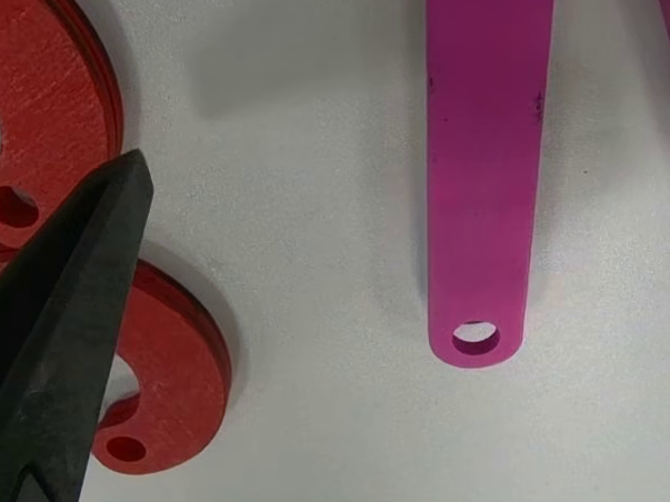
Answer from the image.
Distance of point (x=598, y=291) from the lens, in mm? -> about 152 millimetres
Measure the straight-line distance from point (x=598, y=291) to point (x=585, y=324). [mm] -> about 10 millimetres
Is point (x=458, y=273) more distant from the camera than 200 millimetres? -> nope
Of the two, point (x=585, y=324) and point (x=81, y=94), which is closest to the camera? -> point (x=81, y=94)
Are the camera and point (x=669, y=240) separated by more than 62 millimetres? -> yep
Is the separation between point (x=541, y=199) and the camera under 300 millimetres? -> yep
